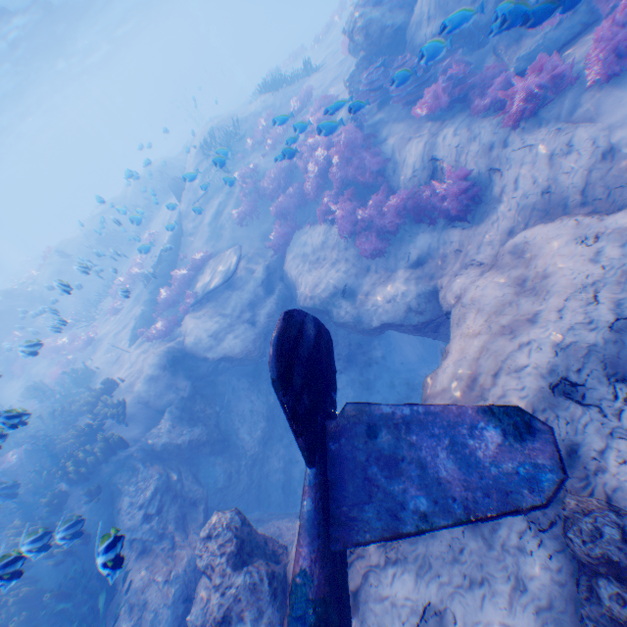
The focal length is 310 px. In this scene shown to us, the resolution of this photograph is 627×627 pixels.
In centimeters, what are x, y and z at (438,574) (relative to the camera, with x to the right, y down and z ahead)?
(156, 327, 392)

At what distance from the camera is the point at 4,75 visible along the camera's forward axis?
77.8ft

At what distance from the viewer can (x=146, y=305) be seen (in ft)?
49.3

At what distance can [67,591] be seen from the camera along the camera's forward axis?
695 cm

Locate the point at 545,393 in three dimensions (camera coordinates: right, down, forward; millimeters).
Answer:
(3187, 1098, 4312)

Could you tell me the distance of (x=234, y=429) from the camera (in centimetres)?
1181

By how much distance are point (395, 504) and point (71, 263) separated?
93.2 feet

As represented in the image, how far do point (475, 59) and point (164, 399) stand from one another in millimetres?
14618

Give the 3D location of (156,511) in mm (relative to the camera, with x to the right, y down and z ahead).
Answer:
(-4003, 5050, 7980)

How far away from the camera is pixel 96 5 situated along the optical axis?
2572cm

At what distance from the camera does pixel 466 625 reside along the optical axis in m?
3.64

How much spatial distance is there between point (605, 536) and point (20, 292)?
31.2m

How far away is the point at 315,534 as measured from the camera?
3.55 meters

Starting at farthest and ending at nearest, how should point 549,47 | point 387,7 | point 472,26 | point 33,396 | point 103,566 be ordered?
point 33,396, point 387,7, point 472,26, point 549,47, point 103,566

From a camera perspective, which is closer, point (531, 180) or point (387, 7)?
point (531, 180)

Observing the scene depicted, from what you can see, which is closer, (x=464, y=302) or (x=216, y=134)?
(x=464, y=302)

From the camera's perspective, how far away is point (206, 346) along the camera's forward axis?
11.5 metres

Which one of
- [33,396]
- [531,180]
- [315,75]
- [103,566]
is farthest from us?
[315,75]

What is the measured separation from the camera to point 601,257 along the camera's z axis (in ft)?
16.3

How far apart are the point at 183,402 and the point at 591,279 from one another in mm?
11421

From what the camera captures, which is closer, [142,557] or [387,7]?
[142,557]

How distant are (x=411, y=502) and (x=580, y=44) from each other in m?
10.1

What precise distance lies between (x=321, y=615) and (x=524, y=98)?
10.2 meters
